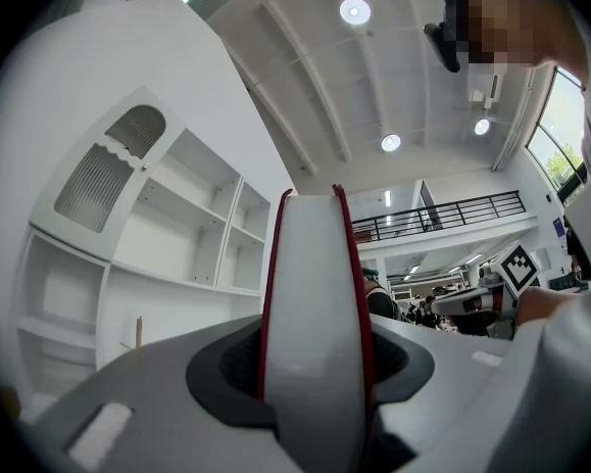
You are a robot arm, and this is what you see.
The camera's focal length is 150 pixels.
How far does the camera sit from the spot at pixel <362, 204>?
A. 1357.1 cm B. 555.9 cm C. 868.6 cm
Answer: B
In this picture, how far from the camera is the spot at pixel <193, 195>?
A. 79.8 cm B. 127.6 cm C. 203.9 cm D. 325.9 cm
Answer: A
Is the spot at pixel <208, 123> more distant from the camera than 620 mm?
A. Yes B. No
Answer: A
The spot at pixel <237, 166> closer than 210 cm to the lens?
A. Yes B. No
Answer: A
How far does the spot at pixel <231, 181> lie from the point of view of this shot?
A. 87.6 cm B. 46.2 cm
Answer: A
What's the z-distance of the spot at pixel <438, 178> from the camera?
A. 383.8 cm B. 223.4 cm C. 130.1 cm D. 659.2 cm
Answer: A
